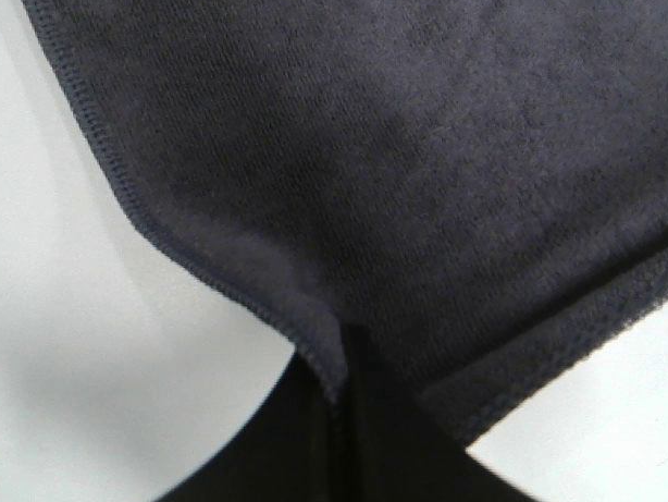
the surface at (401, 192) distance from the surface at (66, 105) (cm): 9.7
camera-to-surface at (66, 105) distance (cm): 15.0
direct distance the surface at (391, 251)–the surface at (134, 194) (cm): 7.1
